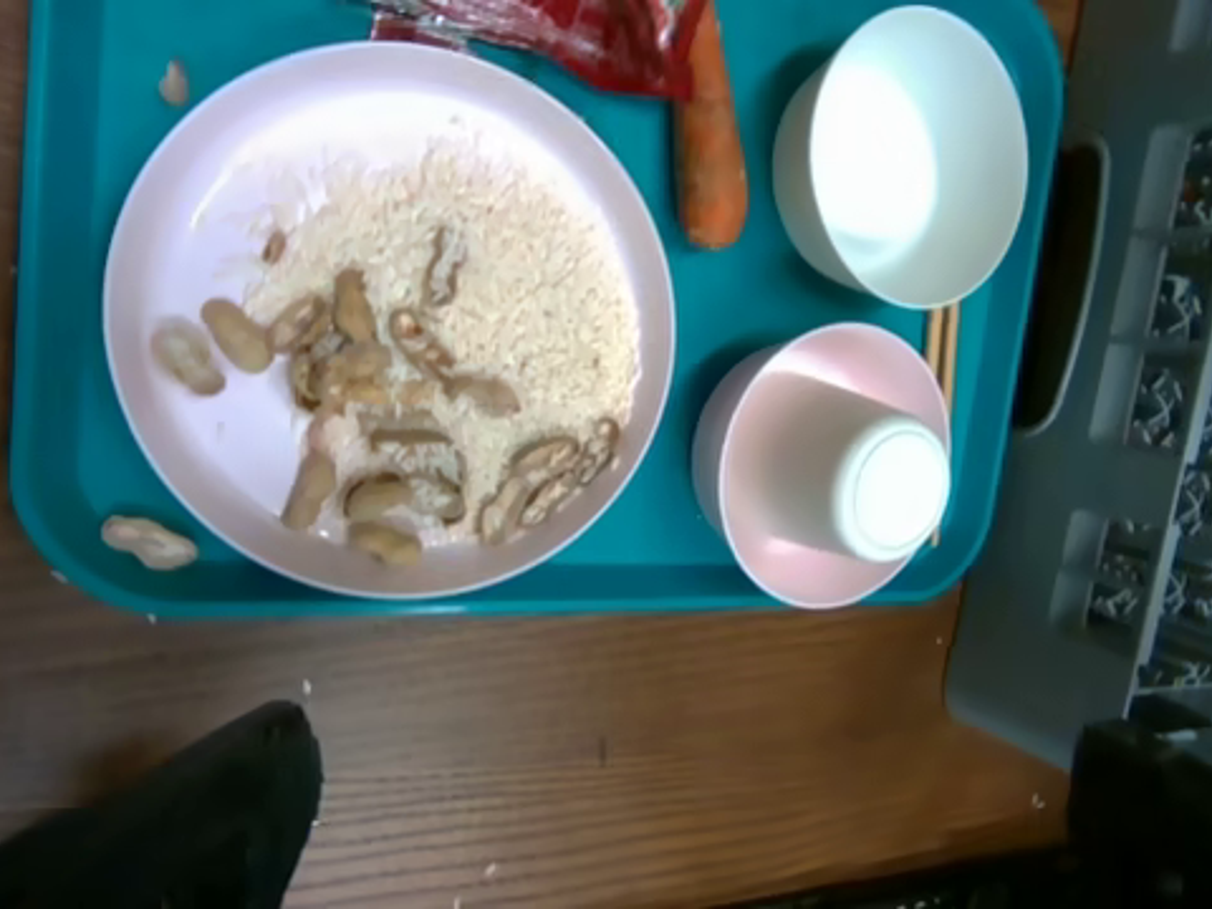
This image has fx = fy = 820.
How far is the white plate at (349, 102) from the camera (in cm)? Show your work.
Physical size ~ 18.6 cm
Edge pixels: (104, 320), (672, 320)
Size in pixels = 672 - 104 = 568 px
Distance = focal length * physical size / size in pixels = 820 * 18.6 / 568 = 26.9 cm
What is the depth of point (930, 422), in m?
0.36
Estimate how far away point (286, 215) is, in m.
0.27
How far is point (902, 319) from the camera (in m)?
0.41
